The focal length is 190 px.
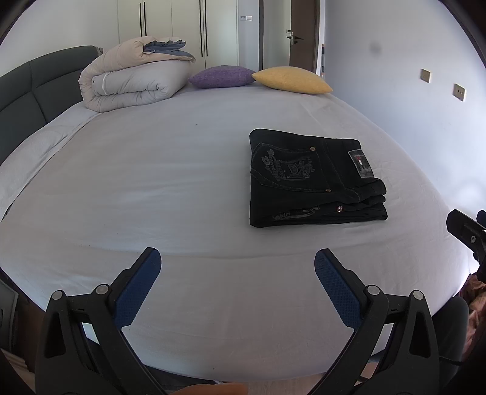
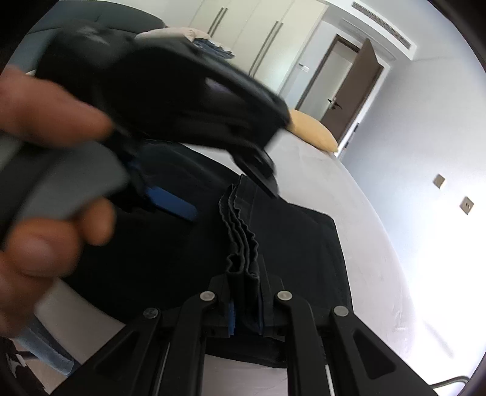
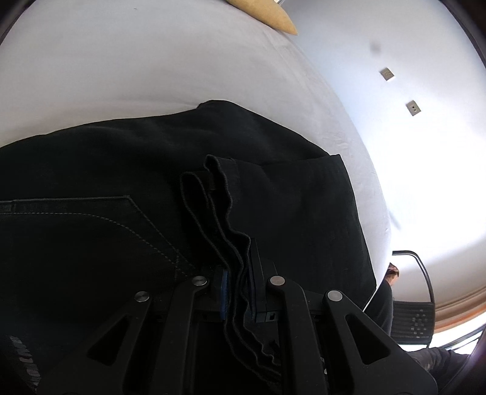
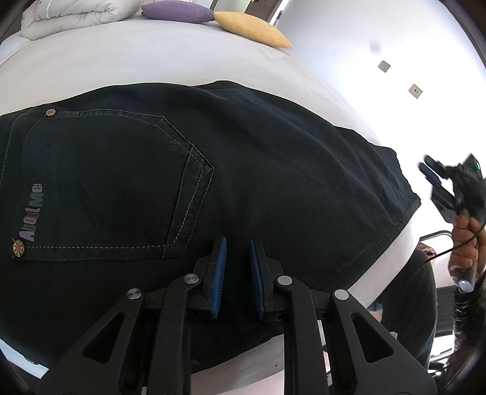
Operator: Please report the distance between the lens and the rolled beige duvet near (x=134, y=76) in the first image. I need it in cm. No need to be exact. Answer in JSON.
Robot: {"answer_cm": 72}
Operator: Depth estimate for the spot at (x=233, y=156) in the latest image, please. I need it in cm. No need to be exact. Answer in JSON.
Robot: {"answer_cm": 17}
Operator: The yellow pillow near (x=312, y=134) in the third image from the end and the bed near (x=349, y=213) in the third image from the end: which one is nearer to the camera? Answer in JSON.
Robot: {"answer": "bed"}
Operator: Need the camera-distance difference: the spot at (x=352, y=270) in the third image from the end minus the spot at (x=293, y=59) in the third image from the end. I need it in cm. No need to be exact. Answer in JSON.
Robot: {"answer_cm": -170}
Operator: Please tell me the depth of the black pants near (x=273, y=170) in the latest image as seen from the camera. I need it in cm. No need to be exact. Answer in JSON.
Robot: {"answer_cm": 18}
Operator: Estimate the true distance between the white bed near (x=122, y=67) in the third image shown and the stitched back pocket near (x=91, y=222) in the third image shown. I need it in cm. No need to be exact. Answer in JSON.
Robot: {"answer_cm": 16}
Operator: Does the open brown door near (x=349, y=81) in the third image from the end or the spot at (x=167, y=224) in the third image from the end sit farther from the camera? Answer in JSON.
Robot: {"answer": "open brown door near (x=349, y=81) in the third image from the end"}
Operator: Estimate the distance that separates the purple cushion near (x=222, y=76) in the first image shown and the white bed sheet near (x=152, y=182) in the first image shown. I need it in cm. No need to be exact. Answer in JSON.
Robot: {"answer_cm": 89}
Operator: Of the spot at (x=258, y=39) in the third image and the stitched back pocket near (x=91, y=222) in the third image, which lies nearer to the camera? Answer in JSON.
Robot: {"answer": "stitched back pocket near (x=91, y=222) in the third image"}
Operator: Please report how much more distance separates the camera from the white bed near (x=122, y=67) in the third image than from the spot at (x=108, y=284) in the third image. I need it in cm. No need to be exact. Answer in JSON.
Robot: {"answer_cm": 4}
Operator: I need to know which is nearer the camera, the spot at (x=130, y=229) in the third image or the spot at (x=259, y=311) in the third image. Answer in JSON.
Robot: {"answer": "spot at (x=259, y=311) in the third image"}
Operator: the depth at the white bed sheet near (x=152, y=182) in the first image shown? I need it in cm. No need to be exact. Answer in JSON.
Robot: {"answer_cm": 36}
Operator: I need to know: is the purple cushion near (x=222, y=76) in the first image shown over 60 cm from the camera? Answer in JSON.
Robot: {"answer": true}
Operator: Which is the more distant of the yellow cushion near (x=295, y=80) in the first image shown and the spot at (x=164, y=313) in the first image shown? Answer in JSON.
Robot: {"answer": "yellow cushion near (x=295, y=80) in the first image shown"}
